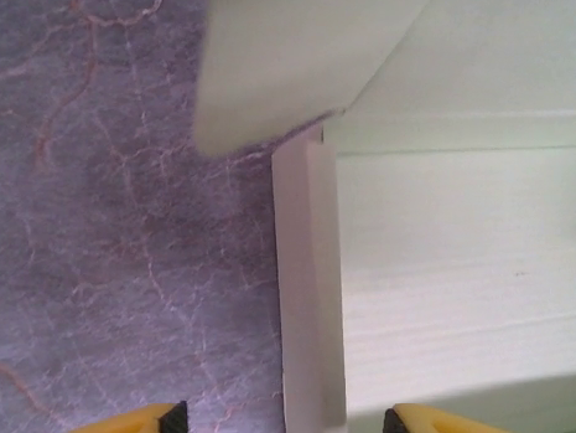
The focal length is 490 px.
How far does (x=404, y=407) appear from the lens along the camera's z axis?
85mm

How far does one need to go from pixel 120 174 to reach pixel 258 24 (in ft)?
0.17

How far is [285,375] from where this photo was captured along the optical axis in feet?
0.44

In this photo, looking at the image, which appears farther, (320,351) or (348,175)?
(348,175)

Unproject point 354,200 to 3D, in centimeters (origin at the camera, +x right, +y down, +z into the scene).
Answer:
(1.9, -0.4, 14.2)

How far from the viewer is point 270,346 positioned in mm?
138

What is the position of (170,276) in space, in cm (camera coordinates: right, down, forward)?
(-3.1, 1.6, 12.9)

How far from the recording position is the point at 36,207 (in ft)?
0.39

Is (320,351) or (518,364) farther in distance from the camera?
(518,364)

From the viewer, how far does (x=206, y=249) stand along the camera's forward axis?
0.13 meters

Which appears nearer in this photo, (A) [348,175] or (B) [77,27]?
(B) [77,27]

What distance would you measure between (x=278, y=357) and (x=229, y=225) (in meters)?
0.04

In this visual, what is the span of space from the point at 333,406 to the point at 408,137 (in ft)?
0.25

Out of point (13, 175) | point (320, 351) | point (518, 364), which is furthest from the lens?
point (518, 364)

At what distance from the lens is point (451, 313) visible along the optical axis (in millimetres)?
153

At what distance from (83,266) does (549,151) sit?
0.474ft

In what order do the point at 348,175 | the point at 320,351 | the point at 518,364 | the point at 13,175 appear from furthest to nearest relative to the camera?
the point at 518,364 → the point at 348,175 → the point at 13,175 → the point at 320,351

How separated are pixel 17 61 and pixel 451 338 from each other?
0.14 meters

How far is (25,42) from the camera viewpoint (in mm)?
117

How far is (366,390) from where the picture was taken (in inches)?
5.77

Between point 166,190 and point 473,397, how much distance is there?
11.8 centimetres

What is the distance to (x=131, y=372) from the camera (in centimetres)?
12.8

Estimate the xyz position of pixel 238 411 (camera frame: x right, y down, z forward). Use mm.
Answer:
(-14, 56, 136)
